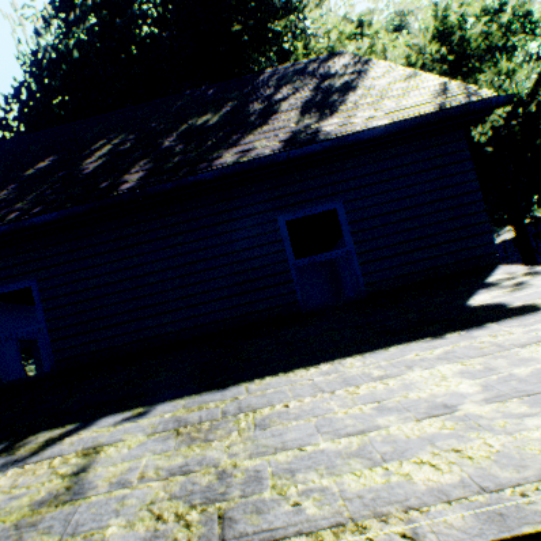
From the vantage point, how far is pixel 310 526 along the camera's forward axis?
1796mm

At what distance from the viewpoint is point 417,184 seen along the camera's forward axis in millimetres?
7206

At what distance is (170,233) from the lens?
688cm

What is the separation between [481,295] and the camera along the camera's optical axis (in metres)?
5.34

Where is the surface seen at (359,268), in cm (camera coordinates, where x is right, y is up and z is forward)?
(134, 0, 695)

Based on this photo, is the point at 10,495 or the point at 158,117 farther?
the point at 158,117

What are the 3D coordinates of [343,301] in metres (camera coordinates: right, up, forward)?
(1.10, -0.51, 6.91)

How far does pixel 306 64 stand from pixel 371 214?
284 inches

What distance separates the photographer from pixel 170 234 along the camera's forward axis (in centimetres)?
688

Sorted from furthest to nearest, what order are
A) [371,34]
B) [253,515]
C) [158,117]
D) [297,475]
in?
[371,34]
[158,117]
[297,475]
[253,515]

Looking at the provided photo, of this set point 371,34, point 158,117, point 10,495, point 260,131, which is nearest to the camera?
point 10,495

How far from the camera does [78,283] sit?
667 cm

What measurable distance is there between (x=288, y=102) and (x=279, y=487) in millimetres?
8513

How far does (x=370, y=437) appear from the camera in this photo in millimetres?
2486

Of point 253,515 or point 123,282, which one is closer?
point 253,515

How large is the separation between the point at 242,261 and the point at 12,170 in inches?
237

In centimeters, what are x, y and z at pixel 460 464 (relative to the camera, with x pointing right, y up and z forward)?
(88, -92, 206)

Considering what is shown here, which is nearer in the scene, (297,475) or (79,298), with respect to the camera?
(297,475)

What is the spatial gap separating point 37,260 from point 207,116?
5022 millimetres

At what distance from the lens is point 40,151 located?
1025 centimetres

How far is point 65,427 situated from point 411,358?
315 centimetres

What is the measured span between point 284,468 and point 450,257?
5.58m

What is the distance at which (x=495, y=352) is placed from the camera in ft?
11.2
